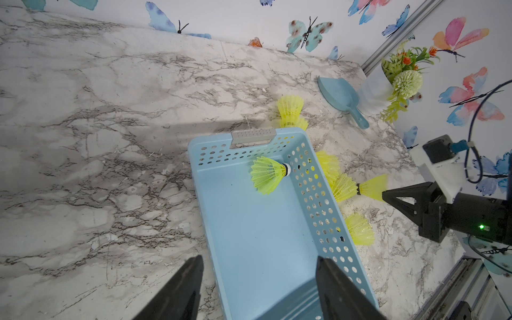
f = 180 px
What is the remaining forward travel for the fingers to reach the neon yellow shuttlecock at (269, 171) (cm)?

~22.4 centimetres

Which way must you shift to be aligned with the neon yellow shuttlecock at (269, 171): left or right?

Right

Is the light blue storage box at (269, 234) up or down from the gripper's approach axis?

Down

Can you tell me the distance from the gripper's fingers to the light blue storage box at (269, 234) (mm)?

~231 millimetres

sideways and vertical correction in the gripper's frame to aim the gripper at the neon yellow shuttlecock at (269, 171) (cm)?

Right: 2.0 centimetres, down: 7.4 centimetres

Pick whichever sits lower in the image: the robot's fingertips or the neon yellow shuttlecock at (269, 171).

The robot's fingertips

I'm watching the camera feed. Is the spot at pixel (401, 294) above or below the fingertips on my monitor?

Below

